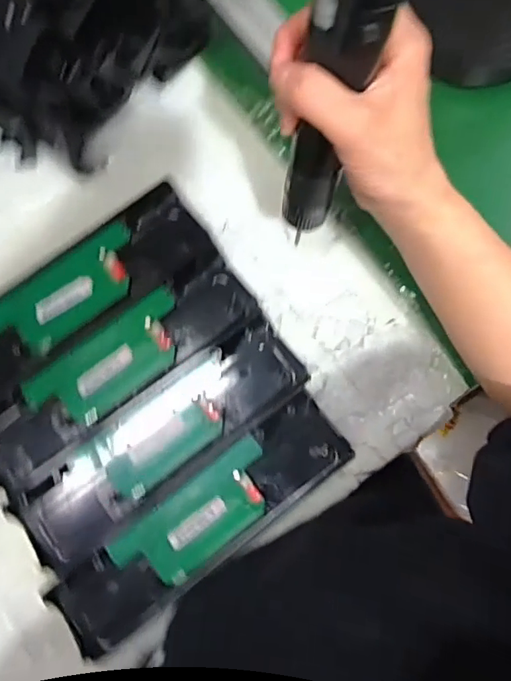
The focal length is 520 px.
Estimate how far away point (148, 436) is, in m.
0.406
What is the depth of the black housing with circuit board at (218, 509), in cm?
40.2
